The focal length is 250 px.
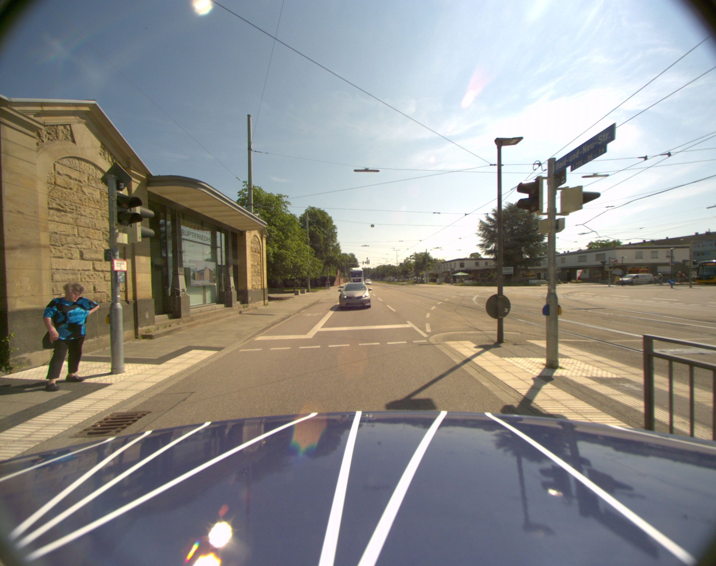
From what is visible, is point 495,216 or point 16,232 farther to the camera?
point 495,216

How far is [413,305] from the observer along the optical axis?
1500cm

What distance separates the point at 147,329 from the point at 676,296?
1270 inches

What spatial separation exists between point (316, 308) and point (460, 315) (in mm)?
8628

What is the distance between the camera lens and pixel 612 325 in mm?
8586

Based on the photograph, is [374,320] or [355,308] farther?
[355,308]

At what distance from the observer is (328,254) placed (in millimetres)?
42669

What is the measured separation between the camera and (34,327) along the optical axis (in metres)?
3.43

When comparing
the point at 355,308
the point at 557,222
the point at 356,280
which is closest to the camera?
the point at 557,222

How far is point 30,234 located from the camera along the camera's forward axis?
4518 mm

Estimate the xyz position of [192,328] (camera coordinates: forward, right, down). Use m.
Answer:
(8.25, -5.47, 1.41)

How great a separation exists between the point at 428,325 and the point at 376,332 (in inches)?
84.0

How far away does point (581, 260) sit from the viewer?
185 ft

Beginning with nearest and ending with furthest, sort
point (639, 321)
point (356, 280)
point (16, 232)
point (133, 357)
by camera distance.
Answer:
point (16, 232) → point (133, 357) → point (639, 321) → point (356, 280)

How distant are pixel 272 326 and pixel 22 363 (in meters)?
6.16

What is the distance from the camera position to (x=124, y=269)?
622 cm

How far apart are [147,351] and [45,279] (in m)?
2.26

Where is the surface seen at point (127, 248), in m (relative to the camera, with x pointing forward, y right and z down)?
(6.38, -5.87, -0.93)

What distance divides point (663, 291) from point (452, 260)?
52.8 metres

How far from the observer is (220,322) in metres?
9.83

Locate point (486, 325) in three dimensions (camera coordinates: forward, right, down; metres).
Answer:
(8.80, 4.45, 1.38)

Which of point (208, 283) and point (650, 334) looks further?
point (208, 283)

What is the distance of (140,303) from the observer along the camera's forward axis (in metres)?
8.02
